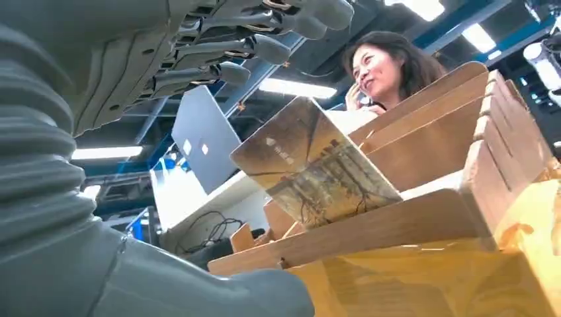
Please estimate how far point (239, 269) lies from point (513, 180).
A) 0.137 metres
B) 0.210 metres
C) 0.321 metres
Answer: A
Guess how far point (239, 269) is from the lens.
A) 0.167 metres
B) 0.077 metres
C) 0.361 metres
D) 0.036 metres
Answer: A
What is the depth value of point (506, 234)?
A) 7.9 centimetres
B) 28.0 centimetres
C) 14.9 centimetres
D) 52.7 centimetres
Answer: A
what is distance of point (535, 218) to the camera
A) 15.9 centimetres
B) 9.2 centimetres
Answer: B
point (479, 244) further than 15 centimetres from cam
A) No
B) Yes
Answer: A
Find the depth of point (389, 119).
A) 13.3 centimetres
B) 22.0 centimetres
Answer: B
